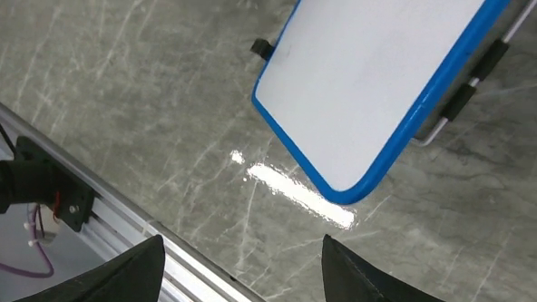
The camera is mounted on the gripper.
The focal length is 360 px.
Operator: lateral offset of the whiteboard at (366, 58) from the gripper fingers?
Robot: Right: 59 mm
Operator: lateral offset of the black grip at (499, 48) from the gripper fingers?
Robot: Right: 171 mm
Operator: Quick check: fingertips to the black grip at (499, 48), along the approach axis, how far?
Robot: 154 mm
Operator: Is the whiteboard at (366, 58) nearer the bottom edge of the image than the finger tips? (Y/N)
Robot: N
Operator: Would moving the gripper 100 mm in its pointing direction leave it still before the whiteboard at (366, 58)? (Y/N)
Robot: N
